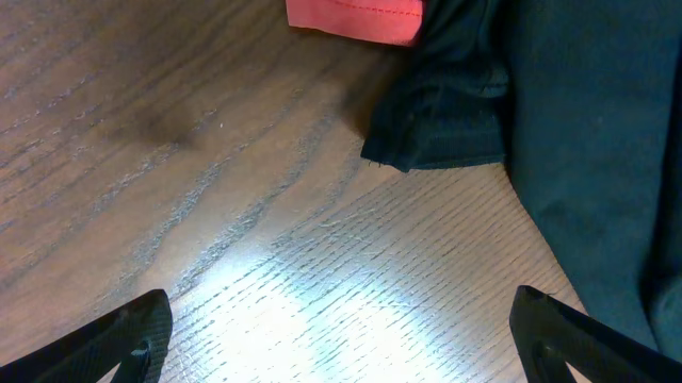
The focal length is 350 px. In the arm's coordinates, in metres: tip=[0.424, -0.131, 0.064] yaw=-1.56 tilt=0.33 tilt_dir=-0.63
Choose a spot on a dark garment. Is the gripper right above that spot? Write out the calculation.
Dark garment: pixel (588, 51)
Spot straight below the gripper: (307, 236)
Offset right in the image ≈ 0.115 m
Offset up in the image ≈ 0.083 m
Image right, in the arm's axes = (cos(yaw), sin(yaw)) = (cos(-1.56), sin(-1.56)) = (0.011, -1.000)
Image up, in the arm's axes = (-sin(yaw), cos(yaw)) = (1.000, 0.011)
Move = offset right × image right + offset up × image up = 0.115 × (0.011, -1.000) + 0.083 × (1.000, 0.011) = (0.084, -0.114) m
Goal = tip + move = (0.424, -0.131) + (0.084, -0.114) = (0.508, -0.245) m
Distance to move = √(0.084² + (-0.114)²) = 0.142 m
Lined up (within 0.02 m)? 0.142 ≥ 0.02, so no
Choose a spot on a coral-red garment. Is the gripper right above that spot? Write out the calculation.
Coral-red garment: pixel (373, 20)
Spot straight below the gripper: (307, 236)
Offset right in the image ≈ 0.026 m
Offset up in the image ≈ 0.095 m
Image right, in the arm's axes = (cos(yaw), sin(yaw)) = (cos(-1.56), sin(-1.56)) = (0.011, -1.000)
Image up, in the arm's axes = (-sin(yaw), cos(yaw)) = (1.000, 0.011)
Move = offset right × image right + offset up × image up = 0.026 × (0.011, -1.000) + 0.095 × (1.000, 0.011) = (0.095, -0.025) m
Goal = tip + move = (0.424, -0.131) + (0.095, -0.025) = (0.519, -0.156) m
Distance to move = √(0.095² + (-0.025)²) = 0.098 m
Lined up (within 0.02 m)? 0.098 ≥ 0.02, so no
